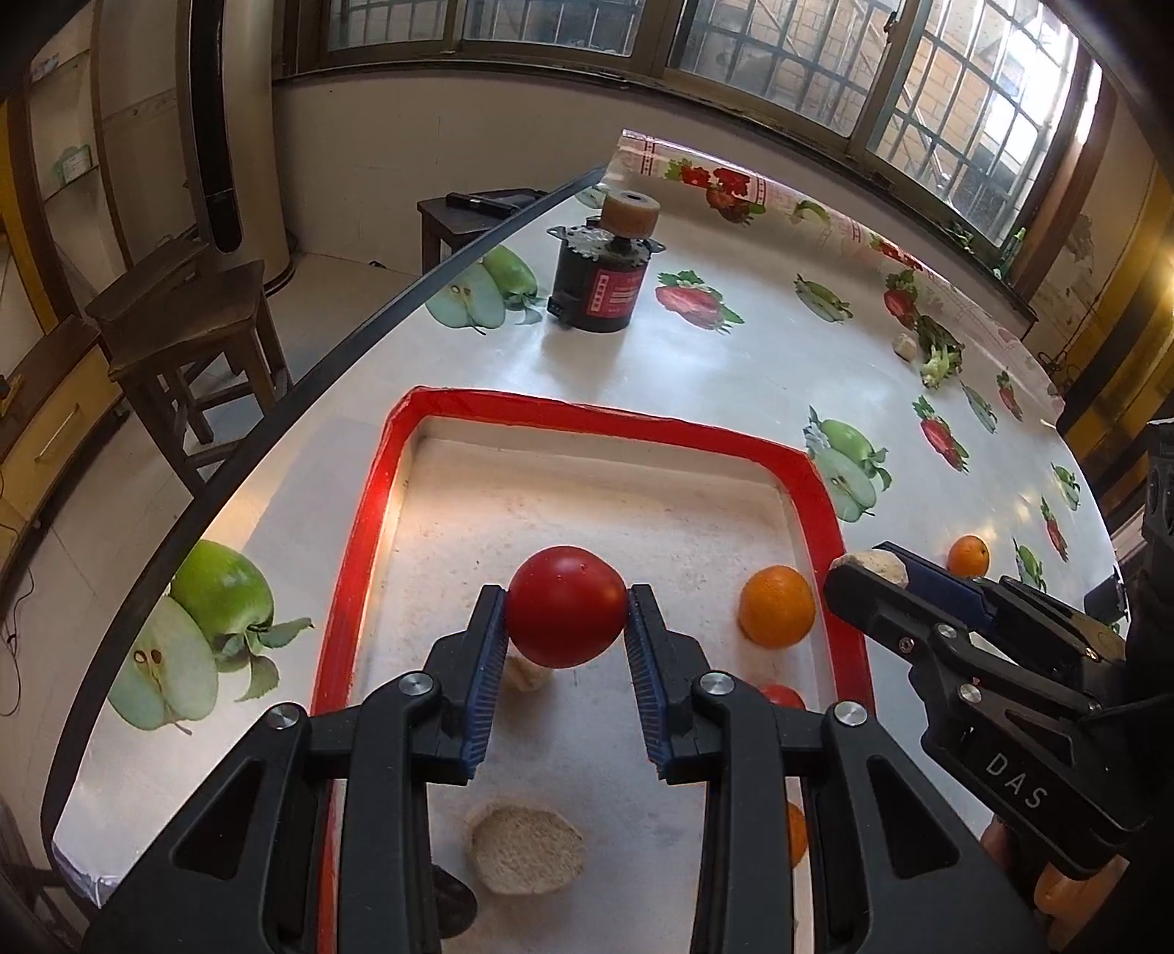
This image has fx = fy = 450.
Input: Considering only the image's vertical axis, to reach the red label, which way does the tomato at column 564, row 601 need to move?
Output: up
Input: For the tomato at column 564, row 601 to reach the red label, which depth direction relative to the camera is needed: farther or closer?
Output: farther
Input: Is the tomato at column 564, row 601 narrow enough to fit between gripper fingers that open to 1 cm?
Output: no
